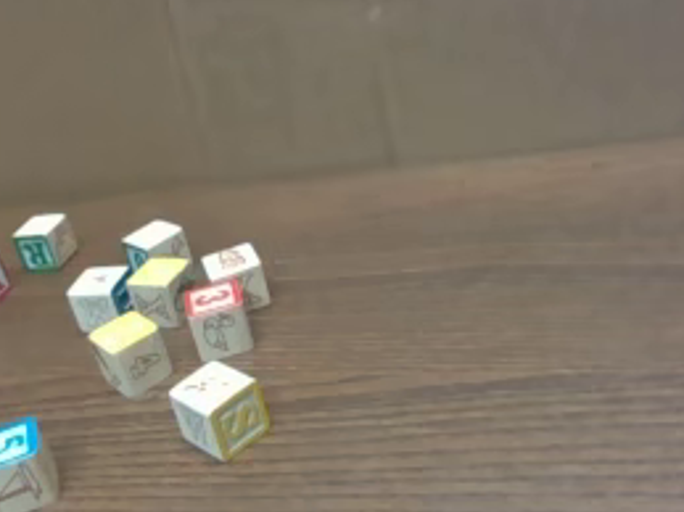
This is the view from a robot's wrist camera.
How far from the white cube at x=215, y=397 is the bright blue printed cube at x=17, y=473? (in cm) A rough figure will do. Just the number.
10
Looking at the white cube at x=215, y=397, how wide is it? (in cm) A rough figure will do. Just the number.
4
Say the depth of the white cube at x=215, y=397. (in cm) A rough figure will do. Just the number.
39
